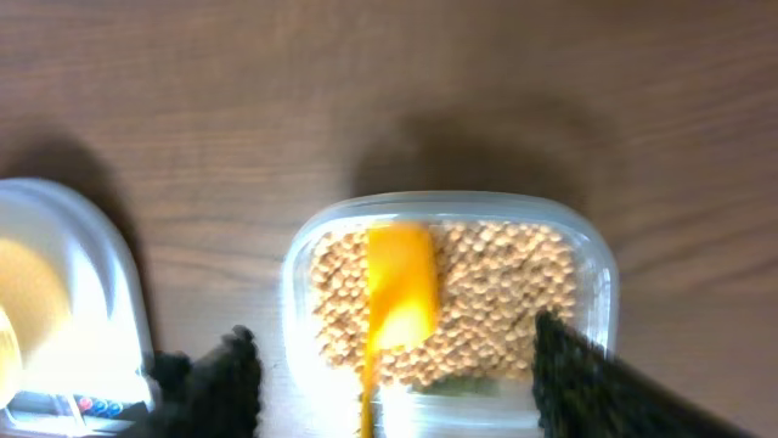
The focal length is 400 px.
### If only the left half of the picture were kept, would the part of the white scale seen at [85, 396] be cropped out?
no

### In the picture, is moving to the white scale seen at [85, 396] from the centre a move towards or away from the right edge?
away from

